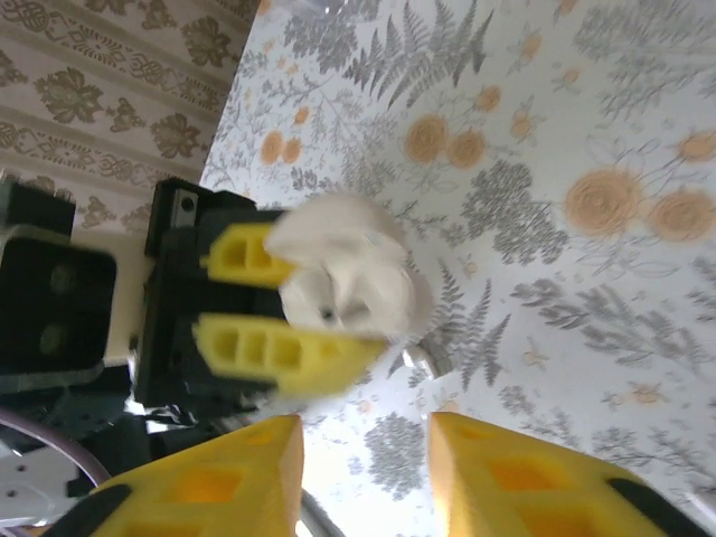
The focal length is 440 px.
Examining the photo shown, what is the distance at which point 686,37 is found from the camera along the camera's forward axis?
9.58 inches

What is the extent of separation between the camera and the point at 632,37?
0.26 metres

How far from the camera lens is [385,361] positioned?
0.35 metres

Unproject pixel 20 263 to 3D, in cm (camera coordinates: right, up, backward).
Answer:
(-9.1, 0.1, -11.5)

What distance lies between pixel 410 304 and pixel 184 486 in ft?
0.23

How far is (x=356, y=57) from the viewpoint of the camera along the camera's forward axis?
0.43 m

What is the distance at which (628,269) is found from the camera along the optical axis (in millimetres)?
246

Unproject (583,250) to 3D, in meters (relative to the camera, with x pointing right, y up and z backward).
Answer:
(0.135, 0.011, -0.263)

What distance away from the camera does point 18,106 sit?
0.52 meters

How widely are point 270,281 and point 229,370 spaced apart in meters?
0.03

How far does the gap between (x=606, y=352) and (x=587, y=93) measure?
0.16 meters

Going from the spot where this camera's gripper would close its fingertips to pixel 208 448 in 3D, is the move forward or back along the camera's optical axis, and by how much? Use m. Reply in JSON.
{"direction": "back", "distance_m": 0.018}

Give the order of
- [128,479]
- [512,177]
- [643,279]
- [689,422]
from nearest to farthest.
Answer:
[128,479], [689,422], [643,279], [512,177]

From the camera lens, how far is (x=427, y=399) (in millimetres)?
320

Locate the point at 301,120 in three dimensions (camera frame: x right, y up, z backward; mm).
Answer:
(-65, 160, -472)

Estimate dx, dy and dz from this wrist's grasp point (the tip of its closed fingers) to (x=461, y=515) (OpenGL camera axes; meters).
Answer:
(0.016, -0.007, 0.019)

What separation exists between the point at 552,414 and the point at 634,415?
44mm

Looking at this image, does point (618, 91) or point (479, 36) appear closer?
point (618, 91)

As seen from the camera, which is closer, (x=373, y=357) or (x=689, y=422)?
(x=373, y=357)

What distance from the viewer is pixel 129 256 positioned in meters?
0.17

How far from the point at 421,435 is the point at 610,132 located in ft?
0.78

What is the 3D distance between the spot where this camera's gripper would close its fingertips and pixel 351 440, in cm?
29.0

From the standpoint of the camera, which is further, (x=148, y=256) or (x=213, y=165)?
(x=213, y=165)

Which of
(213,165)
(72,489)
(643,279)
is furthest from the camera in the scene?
(213,165)

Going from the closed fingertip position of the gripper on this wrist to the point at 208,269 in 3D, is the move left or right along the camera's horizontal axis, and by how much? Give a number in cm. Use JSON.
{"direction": "left", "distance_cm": 5.7}

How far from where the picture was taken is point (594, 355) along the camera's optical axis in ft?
0.82

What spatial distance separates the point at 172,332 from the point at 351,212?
0.302ft
